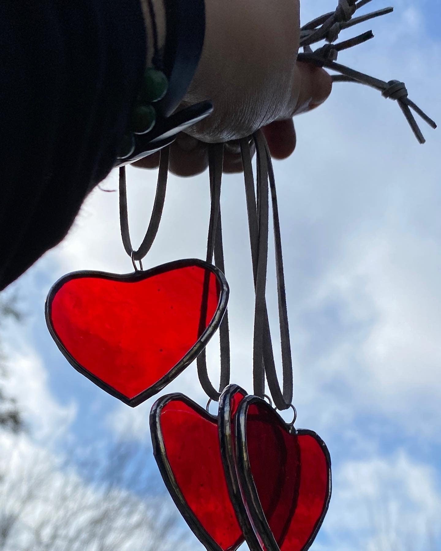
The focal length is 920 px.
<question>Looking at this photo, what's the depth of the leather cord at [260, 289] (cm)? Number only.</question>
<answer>39.0</answer>
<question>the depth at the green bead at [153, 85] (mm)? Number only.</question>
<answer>306</answer>
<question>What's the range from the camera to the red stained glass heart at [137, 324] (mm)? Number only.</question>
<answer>391</answer>
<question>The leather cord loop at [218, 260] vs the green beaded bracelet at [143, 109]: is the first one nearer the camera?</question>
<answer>nope</answer>
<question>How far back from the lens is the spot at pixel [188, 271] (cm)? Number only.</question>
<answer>39.2</answer>
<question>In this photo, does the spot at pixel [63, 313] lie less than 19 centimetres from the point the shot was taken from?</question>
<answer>nope</answer>
